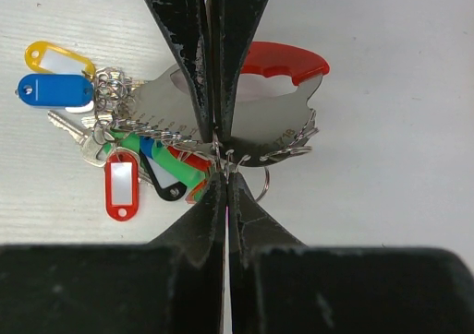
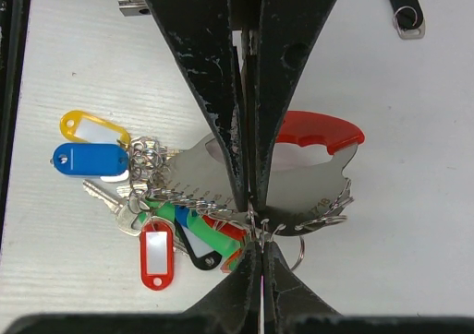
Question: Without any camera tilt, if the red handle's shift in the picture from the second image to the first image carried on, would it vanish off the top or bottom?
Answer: top

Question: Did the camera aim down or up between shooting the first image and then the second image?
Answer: up

